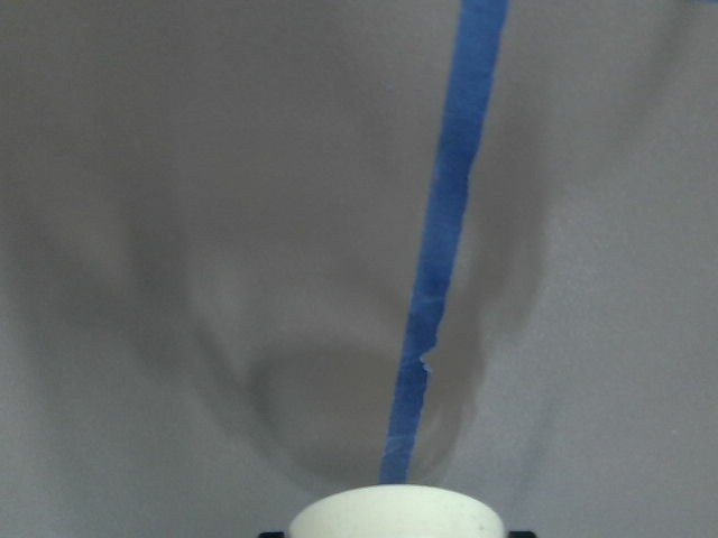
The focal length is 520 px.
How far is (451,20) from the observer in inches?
4.38

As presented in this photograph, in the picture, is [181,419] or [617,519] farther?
[617,519]

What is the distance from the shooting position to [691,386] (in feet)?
0.533

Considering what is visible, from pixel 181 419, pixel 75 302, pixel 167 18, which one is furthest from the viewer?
pixel 181 419

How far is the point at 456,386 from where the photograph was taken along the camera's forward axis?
164 mm

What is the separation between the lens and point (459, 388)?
6.46 inches

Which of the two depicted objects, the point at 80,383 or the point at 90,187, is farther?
the point at 80,383

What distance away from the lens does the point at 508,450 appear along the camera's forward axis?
17.8 cm

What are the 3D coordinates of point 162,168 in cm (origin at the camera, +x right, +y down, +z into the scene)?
(-4.9, -2.5, 12.9)

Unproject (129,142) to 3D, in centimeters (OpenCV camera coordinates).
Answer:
(-5.5, -3.1, 12.6)

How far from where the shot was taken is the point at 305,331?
153mm

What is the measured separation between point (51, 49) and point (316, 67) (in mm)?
59

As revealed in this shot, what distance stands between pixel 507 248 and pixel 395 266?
0.099ft

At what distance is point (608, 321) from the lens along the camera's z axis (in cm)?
15.0

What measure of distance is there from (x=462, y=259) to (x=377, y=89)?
0.050 meters

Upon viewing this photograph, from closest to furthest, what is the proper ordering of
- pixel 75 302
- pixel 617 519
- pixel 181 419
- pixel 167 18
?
pixel 167 18
pixel 75 302
pixel 181 419
pixel 617 519

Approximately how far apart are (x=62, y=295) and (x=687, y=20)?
0.170m

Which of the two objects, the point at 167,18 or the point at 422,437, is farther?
the point at 422,437

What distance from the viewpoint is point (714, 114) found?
120mm

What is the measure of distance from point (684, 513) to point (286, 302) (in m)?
0.172

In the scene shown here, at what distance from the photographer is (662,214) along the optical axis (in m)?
0.133

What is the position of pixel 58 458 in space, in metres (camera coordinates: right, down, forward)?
(-0.106, 0.066, 0.183)

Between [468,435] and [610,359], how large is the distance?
0.052m
